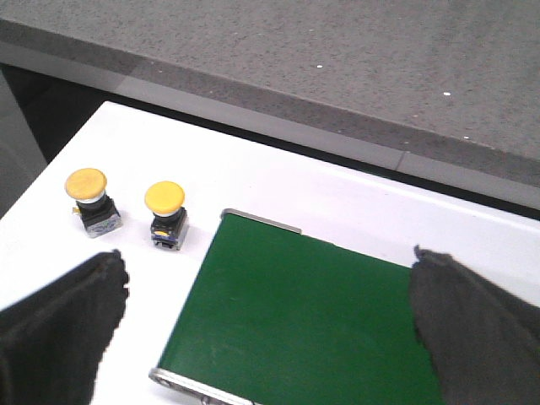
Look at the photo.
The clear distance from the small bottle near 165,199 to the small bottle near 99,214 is 39 mm.
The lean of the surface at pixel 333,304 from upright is 89°.
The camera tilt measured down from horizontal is 52°.
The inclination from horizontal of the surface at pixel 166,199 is 3°.
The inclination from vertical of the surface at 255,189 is 90°.
